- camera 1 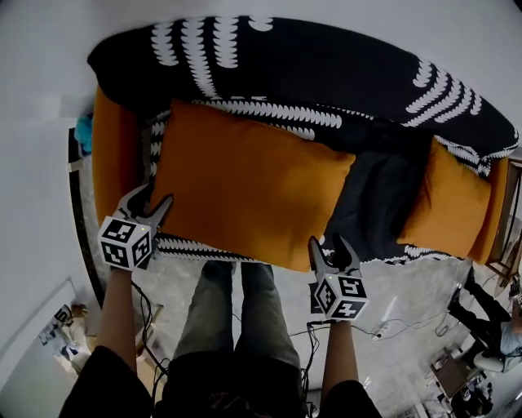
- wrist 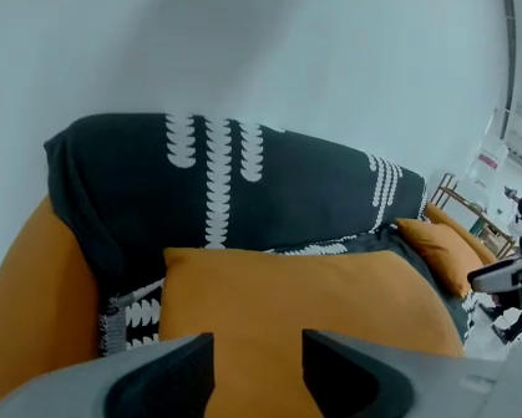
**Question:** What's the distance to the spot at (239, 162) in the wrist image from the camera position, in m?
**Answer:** 0.342m

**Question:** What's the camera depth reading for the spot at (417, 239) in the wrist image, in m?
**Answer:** 0.608m

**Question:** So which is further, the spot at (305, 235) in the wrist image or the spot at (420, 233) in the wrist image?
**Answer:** the spot at (420, 233) in the wrist image

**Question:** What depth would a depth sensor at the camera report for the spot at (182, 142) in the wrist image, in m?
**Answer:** 0.284m

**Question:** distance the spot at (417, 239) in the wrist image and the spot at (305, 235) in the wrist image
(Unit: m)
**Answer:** 0.496m

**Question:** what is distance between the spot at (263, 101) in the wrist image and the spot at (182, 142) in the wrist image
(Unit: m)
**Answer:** 0.194m

